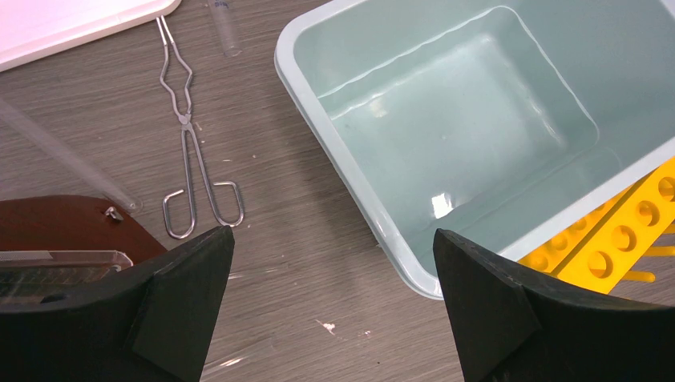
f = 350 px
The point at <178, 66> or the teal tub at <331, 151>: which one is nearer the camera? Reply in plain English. Of the teal tub at <331, 151> and the point at <178, 66>, the one nearer the lens is the teal tub at <331, 151>.
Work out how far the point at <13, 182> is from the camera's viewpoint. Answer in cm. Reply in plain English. The z-distance from the camera to the point at <13, 182> is 34.0 cm.
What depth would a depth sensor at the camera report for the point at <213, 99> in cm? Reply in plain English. The point at <213, 99> has a depth from the camera of 37.1 cm.
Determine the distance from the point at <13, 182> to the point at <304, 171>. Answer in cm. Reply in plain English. Measured in 3D, the distance from the point at <13, 182> to the point at <304, 171> is 28.7 cm.
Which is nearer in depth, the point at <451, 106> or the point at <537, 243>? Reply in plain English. Out of the point at <451, 106> and the point at <537, 243>, closest to the camera is the point at <537, 243>.
